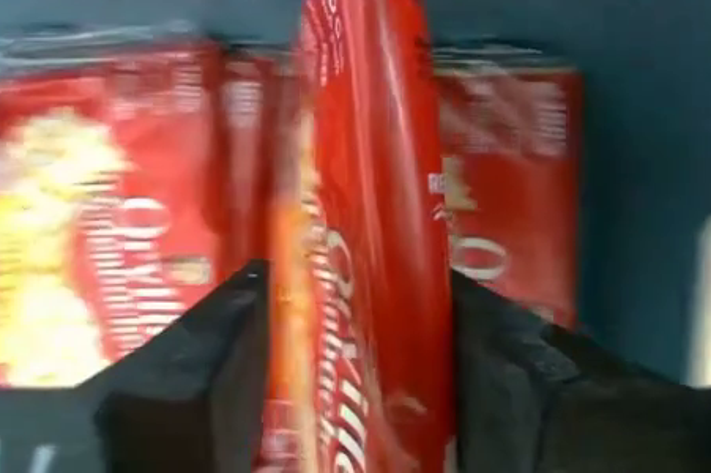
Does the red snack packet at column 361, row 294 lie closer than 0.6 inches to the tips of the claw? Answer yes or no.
No.

